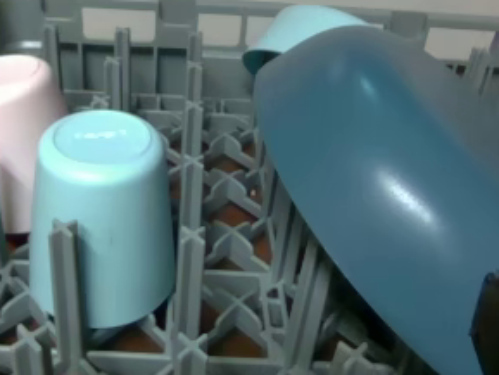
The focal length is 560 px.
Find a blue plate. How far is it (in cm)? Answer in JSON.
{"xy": [434, 203], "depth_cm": 18.3}
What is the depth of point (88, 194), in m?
0.233
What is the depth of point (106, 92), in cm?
48.5
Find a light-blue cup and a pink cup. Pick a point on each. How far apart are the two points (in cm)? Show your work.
Light-blue cup: at (101, 175), depth ≈ 23.2 cm
Pink cup: at (6, 90), depth ≈ 29.4 cm
Difference in the image plane ≈ 7.1 cm
Depth difference = 29.4 − 23.2 = 6.2 cm
Distance = √(difference in the image plane² + depth difference²) = √(7.1² + 6.2²) = 9.4 cm
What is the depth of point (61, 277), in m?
0.237
